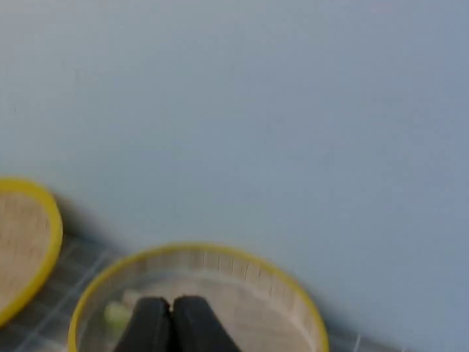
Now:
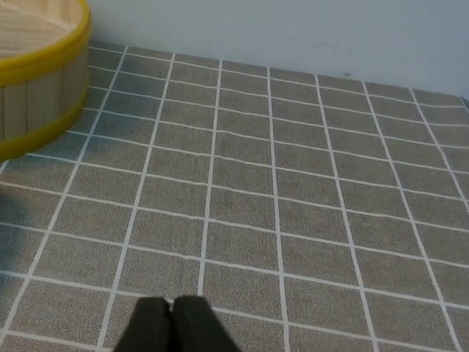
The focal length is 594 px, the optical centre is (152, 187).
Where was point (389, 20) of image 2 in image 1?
out of view
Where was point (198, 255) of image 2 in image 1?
out of view
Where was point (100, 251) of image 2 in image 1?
out of view
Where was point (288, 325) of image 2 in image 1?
out of view
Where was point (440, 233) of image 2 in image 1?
out of view
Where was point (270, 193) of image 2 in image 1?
out of view
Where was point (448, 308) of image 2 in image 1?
out of view
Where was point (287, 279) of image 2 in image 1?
out of view
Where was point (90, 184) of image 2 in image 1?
out of view
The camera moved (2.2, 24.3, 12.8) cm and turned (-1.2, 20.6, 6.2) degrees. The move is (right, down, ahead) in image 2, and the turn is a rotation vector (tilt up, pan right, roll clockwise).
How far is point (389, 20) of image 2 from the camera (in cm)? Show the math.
Match in image 1: out of view, so can't triangulate
Depth by eye ≈ 53.6 cm
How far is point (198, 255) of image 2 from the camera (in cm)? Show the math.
Match in image 1: out of view, so can't triangulate
Depth by eye ≈ 35.0 cm
